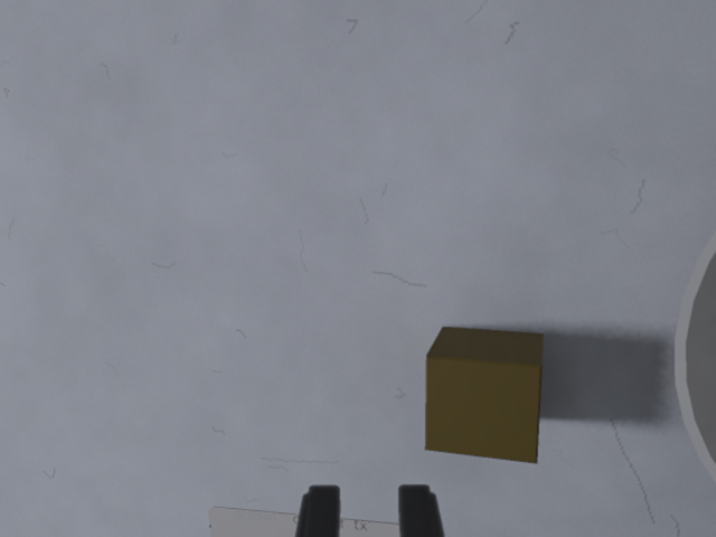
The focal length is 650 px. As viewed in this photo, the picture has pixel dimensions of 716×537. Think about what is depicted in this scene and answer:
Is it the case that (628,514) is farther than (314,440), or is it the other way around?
(314,440)

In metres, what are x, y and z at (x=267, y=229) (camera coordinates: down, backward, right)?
(-0.015, -0.249, -0.034)

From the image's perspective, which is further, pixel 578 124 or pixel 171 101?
pixel 171 101

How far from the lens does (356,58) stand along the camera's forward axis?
22.7cm

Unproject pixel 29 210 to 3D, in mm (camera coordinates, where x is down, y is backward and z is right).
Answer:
(-25, -278, -140)

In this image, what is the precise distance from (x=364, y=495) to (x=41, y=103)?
205mm

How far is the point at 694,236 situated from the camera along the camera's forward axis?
0.208 meters

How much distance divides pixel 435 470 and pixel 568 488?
0.048 meters

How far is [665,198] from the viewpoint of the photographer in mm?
208

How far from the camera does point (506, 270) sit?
0.227 m

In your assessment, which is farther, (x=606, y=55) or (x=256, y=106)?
(x=256, y=106)

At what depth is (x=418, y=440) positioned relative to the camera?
0.813 feet

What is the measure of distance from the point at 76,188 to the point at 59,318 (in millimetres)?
58

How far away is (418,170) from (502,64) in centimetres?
4.4

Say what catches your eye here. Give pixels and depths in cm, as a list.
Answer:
- block [484,394]: 20.1 cm

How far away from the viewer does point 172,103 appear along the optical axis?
0.250 meters

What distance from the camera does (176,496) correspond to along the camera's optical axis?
28.5 cm

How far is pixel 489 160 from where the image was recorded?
0.725 ft
